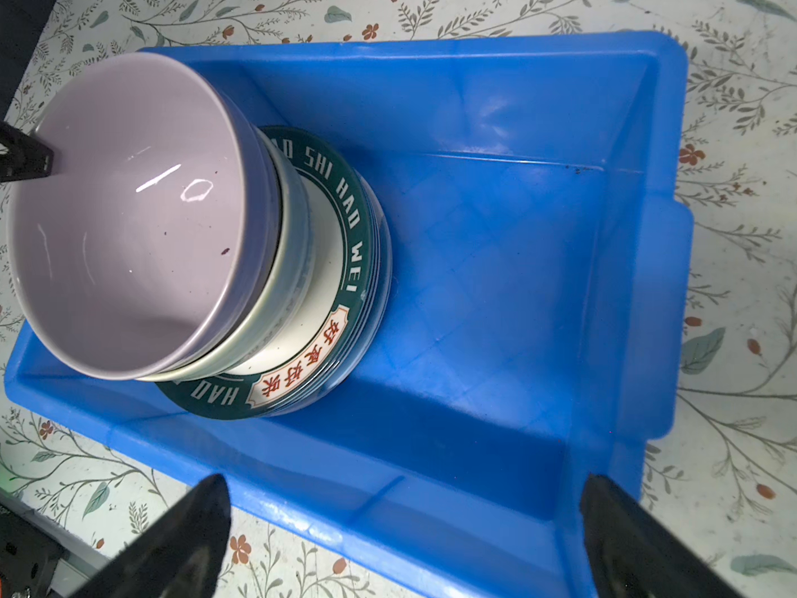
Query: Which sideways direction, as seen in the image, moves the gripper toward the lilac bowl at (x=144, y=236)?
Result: left
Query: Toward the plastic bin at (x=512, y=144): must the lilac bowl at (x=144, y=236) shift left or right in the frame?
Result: right
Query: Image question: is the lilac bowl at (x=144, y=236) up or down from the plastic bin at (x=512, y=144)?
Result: down
